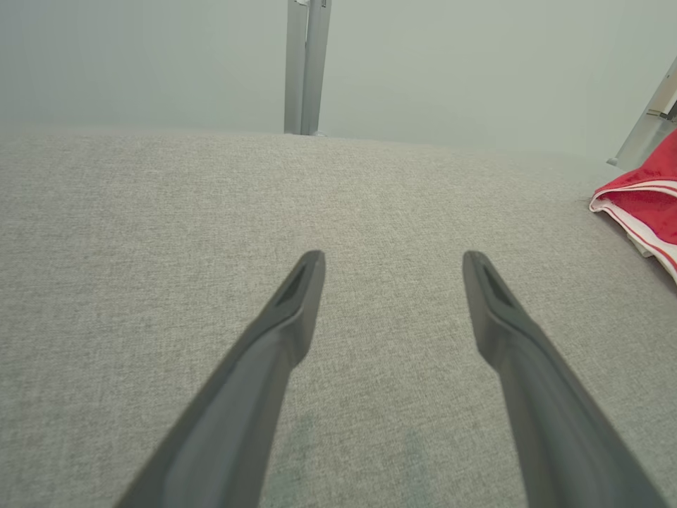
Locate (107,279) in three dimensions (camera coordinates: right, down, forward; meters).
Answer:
(-0.120, 0.013, 0.194)

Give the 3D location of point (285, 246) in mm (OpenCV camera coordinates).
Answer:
(-33, -5, 228)

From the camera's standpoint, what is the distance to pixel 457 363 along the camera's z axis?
0.18 meters

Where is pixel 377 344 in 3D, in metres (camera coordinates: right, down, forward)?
(0.022, 0.048, 0.182)

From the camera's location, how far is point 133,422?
0.478 feet

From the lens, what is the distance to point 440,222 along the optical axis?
272 mm

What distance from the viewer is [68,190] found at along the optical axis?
0.25 meters

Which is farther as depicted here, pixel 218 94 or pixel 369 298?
pixel 218 94

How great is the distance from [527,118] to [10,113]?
1043 mm

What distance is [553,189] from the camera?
14.47 inches

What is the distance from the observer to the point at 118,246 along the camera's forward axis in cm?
21.3

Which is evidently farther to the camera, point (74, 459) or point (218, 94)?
point (218, 94)

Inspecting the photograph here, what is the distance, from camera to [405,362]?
0.18 metres

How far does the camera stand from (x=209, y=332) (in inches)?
6.99

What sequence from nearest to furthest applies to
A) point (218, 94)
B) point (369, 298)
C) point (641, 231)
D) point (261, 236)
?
1. point (369, 298)
2. point (261, 236)
3. point (641, 231)
4. point (218, 94)

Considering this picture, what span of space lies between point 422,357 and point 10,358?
0.611 ft

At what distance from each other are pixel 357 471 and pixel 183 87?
2.178 feet

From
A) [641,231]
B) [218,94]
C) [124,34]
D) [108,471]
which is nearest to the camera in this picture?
[108,471]

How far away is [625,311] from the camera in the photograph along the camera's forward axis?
0.736 feet

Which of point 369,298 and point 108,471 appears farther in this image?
point 369,298

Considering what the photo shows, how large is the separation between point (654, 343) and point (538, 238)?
11.3 cm

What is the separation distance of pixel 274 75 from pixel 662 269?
0.65 m
